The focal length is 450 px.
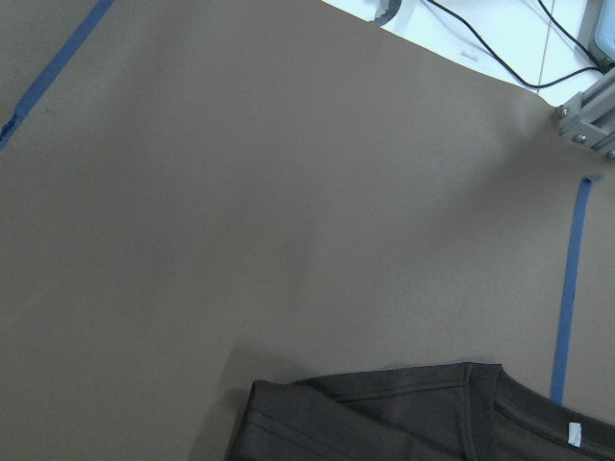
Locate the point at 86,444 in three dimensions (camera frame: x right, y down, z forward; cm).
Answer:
(-11.7, 11.2, 23.6)

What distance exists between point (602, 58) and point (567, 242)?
0.361 metres

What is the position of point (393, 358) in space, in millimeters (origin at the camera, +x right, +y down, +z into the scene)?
(55, 81, 288)

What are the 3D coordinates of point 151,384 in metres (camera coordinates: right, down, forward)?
(-0.089, 0.086, 0.253)

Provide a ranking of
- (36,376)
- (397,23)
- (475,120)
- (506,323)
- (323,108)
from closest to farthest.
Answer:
(36,376), (506,323), (323,108), (475,120), (397,23)

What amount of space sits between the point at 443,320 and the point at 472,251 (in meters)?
0.059

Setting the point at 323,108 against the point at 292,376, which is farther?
the point at 323,108

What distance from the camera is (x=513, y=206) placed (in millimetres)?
347

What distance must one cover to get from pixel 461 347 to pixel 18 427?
0.869ft

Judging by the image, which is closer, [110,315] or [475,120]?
[110,315]

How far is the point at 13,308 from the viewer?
0.822 ft

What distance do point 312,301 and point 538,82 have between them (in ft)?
1.410

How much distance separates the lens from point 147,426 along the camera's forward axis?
24.5cm

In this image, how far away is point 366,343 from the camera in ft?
0.943

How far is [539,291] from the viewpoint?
1.074 ft

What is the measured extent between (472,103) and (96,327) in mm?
327

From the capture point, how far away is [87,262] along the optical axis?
10.52 inches

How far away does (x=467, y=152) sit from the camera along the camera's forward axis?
1.167ft

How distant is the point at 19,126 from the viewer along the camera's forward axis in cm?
28.6

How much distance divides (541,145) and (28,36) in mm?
400

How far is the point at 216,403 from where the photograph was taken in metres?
0.257

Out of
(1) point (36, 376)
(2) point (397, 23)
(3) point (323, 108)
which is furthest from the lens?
(2) point (397, 23)

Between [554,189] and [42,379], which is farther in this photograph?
[554,189]
